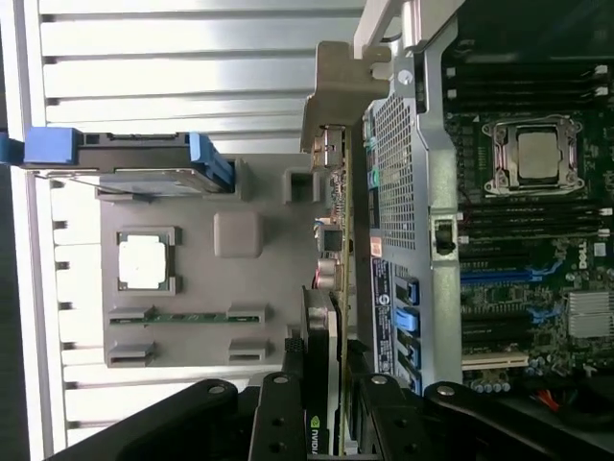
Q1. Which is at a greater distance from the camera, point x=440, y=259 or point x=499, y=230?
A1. point x=499, y=230

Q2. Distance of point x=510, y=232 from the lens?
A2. 369mm

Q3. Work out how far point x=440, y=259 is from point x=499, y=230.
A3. 191mm

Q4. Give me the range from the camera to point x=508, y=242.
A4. 369mm

